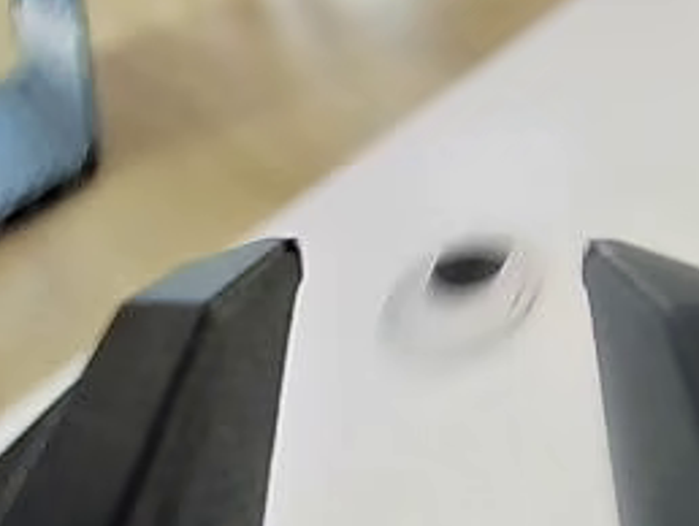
Operator: What's the z-distance of pixel (350,61) from the camera?
Robot: About 0.476 m.
Operator: Say which is more distant from the camera: pixel (269,318) or pixel (166,432).
Robot: Pixel (269,318).
Operator: distance camera pixel (245,299)
Robot: About 0.082 m.
Operator: In the actual world, pixel (350,61) is how far from pixel (258,378)?
Robot: About 0.411 m.
Operator: How far back from the lens is pixel (153,416)?
Robot: About 0.067 m.
Operator: Need depth of pixel (258,378) from the camera.
Robot: About 0.086 m.
